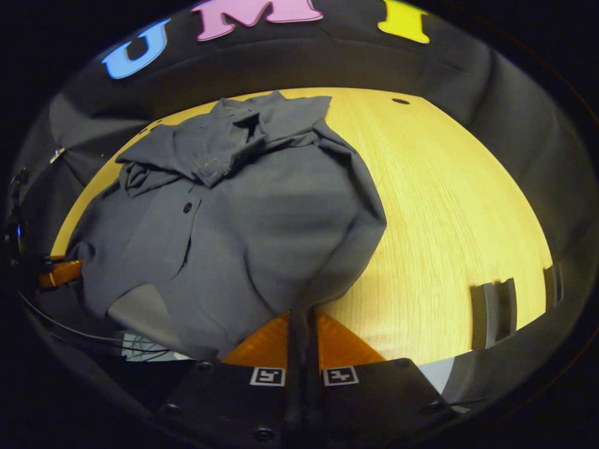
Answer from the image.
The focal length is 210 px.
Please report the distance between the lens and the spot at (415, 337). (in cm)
The distance between the lens and the spot at (415, 337) is 11.0 centimetres.

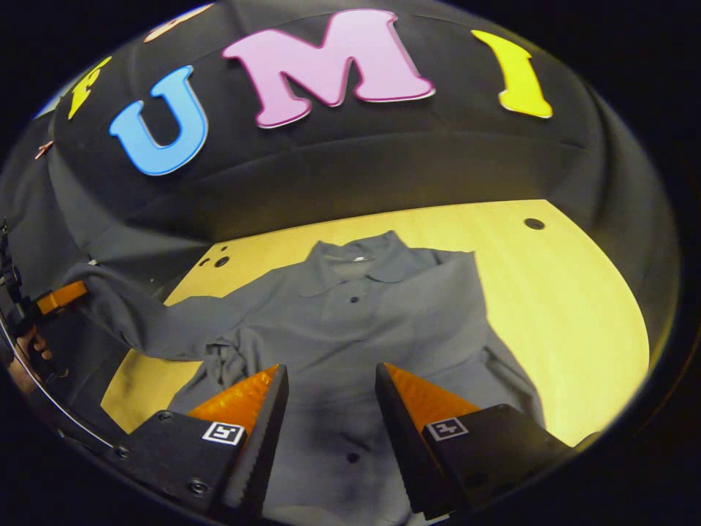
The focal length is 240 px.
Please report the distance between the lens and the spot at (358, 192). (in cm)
The distance between the lens and the spot at (358, 192) is 55.5 centimetres.

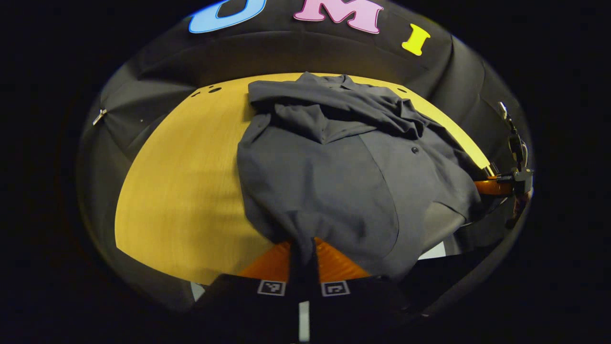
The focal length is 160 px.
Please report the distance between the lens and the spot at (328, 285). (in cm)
The distance between the lens and the spot at (328, 285) is 6.1 centimetres.

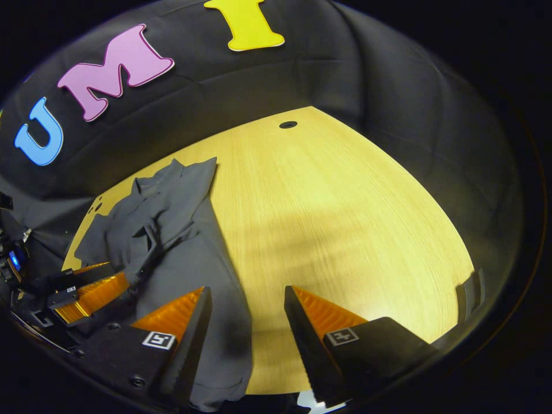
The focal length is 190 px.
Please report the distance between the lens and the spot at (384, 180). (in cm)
The distance between the lens and the spot at (384, 180) is 26.5 centimetres.

